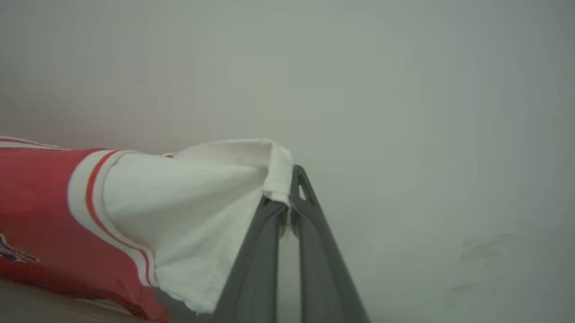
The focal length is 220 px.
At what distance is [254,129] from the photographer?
25.1cm

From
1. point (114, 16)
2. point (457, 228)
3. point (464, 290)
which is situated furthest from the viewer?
point (464, 290)

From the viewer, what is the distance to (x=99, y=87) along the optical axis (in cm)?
23.2

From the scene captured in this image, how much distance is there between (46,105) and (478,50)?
481mm

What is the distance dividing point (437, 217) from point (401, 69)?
8.31 inches

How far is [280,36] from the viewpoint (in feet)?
0.702

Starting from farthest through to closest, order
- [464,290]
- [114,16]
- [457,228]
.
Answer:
[464,290]
[457,228]
[114,16]

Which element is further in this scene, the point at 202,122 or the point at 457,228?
the point at 457,228

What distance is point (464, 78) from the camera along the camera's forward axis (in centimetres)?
22.8

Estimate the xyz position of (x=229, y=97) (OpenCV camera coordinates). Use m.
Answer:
(-0.062, -0.068, 0.237)

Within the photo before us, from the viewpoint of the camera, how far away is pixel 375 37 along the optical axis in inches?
8.41

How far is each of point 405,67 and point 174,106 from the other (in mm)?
251

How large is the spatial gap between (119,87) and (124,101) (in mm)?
15

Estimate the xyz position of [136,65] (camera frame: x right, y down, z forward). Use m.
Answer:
(-0.157, -0.099, 0.224)

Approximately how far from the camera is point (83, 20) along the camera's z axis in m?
0.207

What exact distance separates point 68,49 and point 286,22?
23.0 cm

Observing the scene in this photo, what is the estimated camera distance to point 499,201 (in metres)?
0.291

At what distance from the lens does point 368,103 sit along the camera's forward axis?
0.786 ft

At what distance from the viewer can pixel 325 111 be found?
9.56 inches

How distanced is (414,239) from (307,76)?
0.278 meters

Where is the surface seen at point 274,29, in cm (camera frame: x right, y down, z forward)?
(-1.2, -12.7, 21.1)

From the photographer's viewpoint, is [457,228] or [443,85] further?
[457,228]
